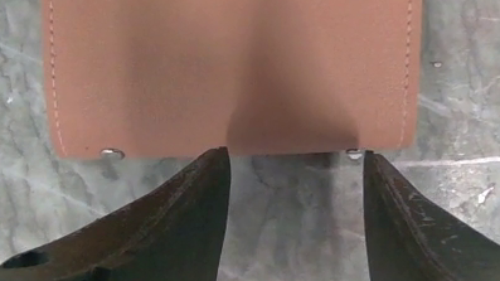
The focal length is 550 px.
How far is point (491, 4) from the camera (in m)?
0.178
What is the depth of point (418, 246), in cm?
8.3
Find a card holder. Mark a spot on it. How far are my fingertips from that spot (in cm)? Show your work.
Where the fingertips would meet: pixel (294, 164), depth ≈ 14.9 cm
Card holder: pixel (234, 11), depth ≈ 15.1 cm
Forward = object depth - fingertip depth = 15.1 - 14.9 = 0.2 cm
Right of the fingertips ≈ -1.7 cm
Down from the fingertips ≈ -4.2 cm
Distance = √(forward² + right² + down²) = √(0.2² + (-1.7)² + (-4.2)²) = 4.5 cm
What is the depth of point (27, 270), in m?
0.068
